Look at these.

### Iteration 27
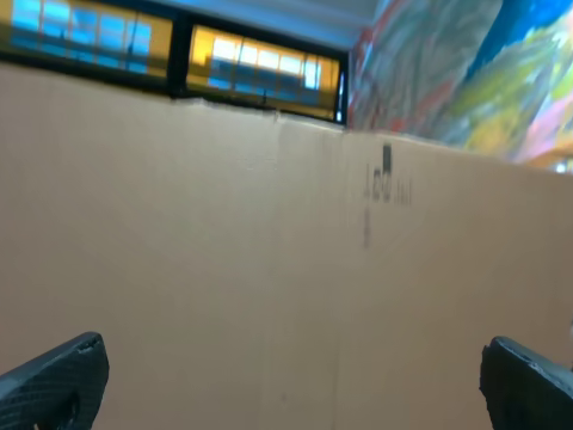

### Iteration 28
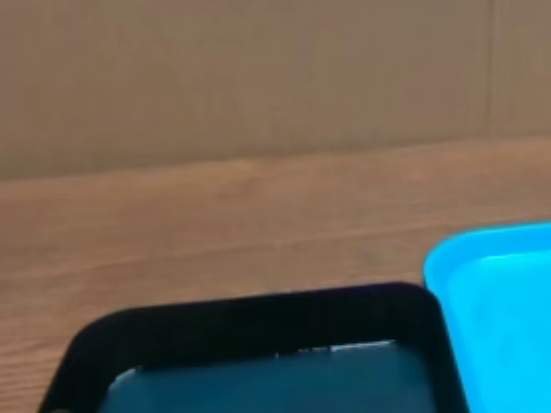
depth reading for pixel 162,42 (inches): 23.5
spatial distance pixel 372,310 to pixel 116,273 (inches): 8.2
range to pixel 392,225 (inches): 19.0
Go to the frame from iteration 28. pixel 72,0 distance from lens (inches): 23.1
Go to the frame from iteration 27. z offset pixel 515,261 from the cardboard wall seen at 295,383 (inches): 7.1
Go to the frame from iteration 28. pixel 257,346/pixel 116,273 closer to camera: pixel 257,346
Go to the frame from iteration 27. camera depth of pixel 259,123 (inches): 29.4
